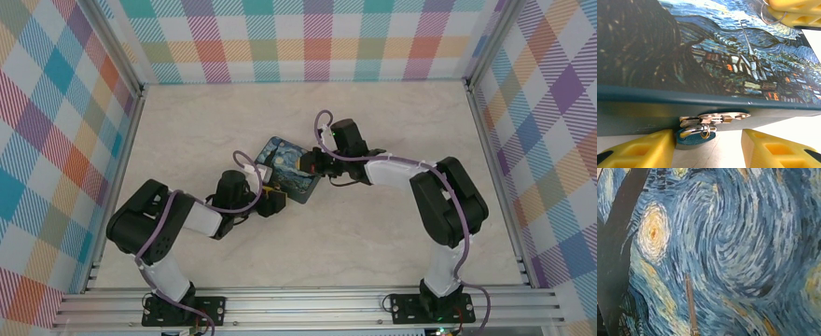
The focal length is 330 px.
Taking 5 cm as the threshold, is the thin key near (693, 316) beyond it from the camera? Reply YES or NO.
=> YES.
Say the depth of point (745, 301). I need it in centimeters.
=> 9.5 cm.
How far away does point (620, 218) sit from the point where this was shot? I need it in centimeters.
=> 15.4 cm.
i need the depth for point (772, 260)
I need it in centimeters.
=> 8.8 cm.
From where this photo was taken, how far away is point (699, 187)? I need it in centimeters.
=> 11.2 cm.
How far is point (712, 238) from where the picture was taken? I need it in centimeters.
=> 10.6 cm.
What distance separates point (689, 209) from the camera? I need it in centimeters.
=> 11.5 cm.
